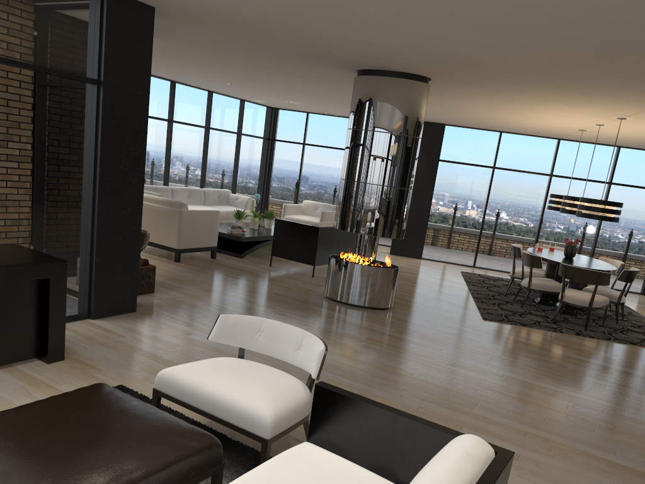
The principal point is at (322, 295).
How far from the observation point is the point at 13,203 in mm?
4255

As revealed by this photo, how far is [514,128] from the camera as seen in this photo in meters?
10.2

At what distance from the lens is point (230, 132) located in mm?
11707

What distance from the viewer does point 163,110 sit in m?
10.2

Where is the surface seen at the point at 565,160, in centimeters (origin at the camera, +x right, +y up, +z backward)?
(473, 262, -1081)

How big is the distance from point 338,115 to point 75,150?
8757 mm

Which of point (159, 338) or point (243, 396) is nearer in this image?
point (243, 396)

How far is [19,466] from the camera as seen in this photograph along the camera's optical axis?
6.37 ft

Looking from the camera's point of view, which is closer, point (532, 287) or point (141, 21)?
point (141, 21)

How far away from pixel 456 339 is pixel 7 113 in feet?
15.0

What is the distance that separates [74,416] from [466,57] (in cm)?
444

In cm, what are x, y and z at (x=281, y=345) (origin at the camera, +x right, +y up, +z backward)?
(-24, -30, -331)

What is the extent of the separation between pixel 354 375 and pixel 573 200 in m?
5.40

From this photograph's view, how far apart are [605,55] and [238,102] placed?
8.75 meters

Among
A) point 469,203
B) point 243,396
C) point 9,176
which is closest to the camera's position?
point 243,396

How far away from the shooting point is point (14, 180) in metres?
4.22

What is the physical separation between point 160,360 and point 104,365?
41 cm

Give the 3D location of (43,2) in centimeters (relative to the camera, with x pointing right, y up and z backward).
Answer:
(-205, 215, -409)

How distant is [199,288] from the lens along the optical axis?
21.7ft

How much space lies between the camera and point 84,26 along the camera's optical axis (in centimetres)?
440

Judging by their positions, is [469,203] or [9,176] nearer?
[9,176]

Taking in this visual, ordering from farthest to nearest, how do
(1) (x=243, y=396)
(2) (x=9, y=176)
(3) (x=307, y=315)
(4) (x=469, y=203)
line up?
(4) (x=469, y=203)
(3) (x=307, y=315)
(2) (x=9, y=176)
(1) (x=243, y=396)

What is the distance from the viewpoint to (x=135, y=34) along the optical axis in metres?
4.69
